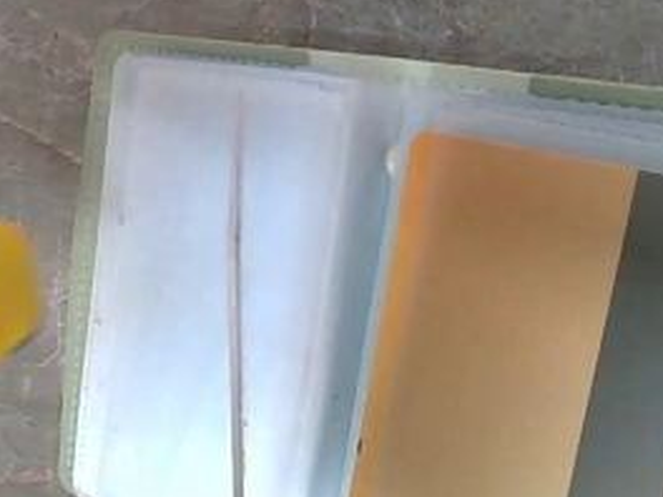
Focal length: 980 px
How far does the orange card at <490, 392> lie from the point of view of this shot in cm? Digits only.
=> 15.0
Is it the case that the spot at pixel <576, 415> is closer to the camera than the spot at pixel <212, 443>? (Y/N)
=> Y
Say which is nearer to the lens: the spot at pixel <164, 171> or the spot at pixel <357, 435>.
=> spot at pixel <357, 435>
I need to know: is the spot at pixel <377, 443> nearer the camera than the spot at pixel <64, 279> is? (Y/N)
=> Y
Any idea how far the spot at pixel <357, 435> is from the orange card at <490, 392> in cm? Digits only.
=> 2.6
What depth does the camera see the spot at pixel <435, 197> at in cm? Digits only.
=> 15.5
